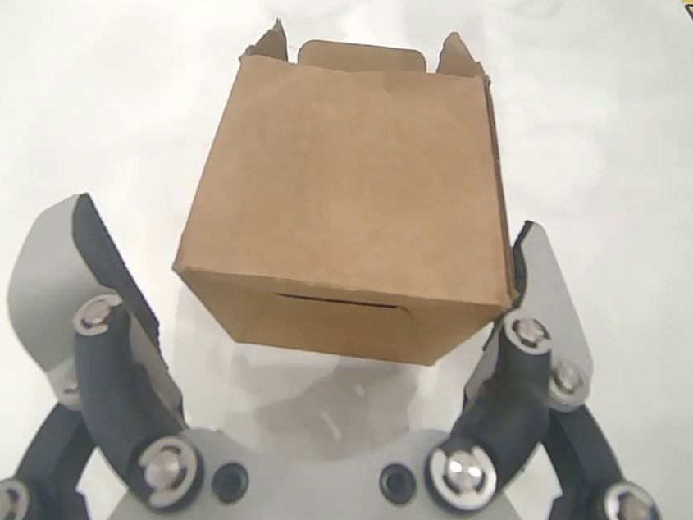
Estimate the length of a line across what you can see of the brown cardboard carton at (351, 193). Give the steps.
True span ≈ 8.0 cm
Edges: (199, 183), (504, 203)
Span in pixels = √((504 - 199)² + (203 - 183)²) = 306 px
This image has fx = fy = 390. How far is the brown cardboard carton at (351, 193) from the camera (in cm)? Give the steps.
Depth = focal length · true span / span in pixels = 390 · 8.0 / 306 = 10.2 cm
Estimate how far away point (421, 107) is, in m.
0.12
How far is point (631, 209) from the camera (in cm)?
19.1
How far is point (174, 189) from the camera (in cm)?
20.1
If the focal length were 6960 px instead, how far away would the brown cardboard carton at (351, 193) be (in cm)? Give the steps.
Depth = focal length · true span / span in pixels = 6960 · 8.0 / 306 = 182.0 cm
